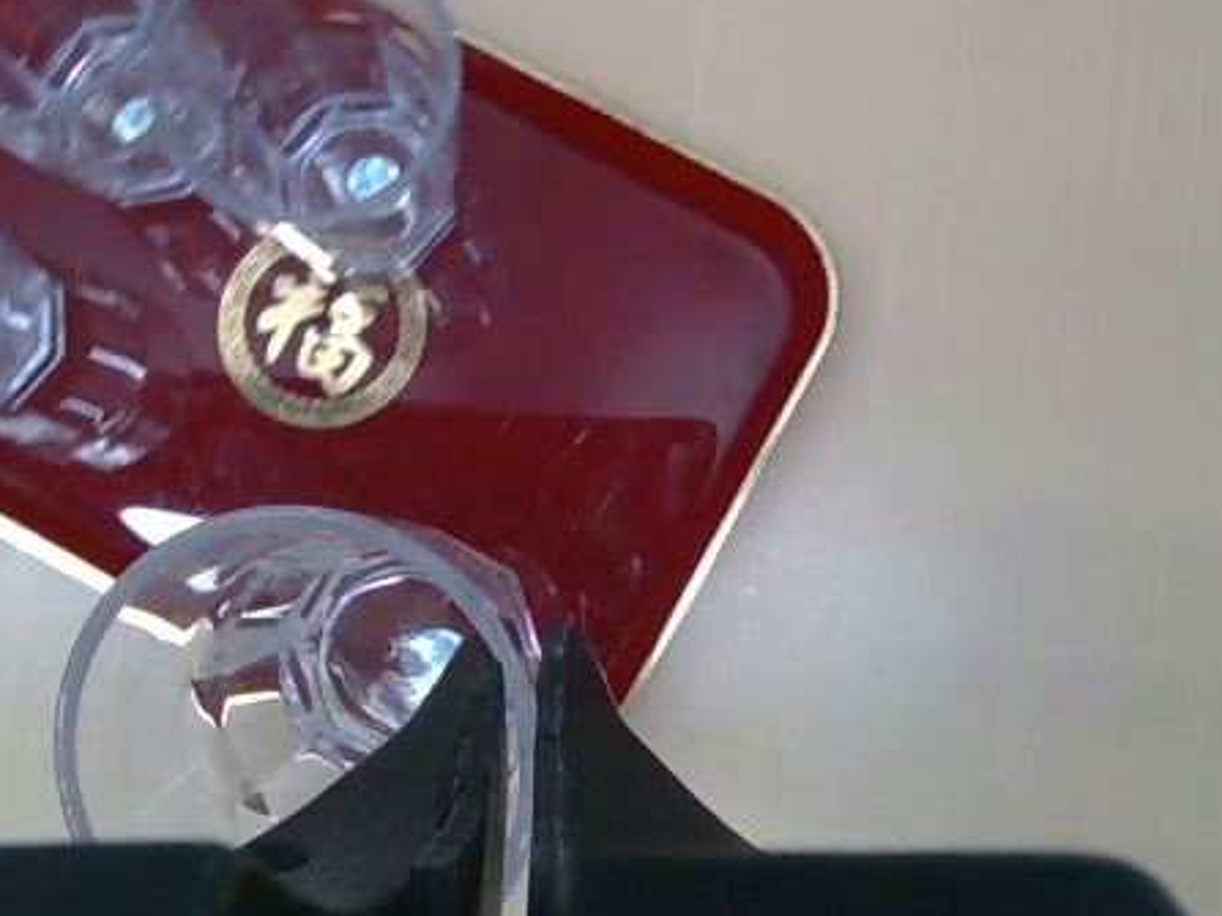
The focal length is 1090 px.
### If this photo were cropped to just its right half, would most of the gold emblem survive the crop?
no

### Does the gold emblem come before or after the image centre in a left-to-right scan?
before

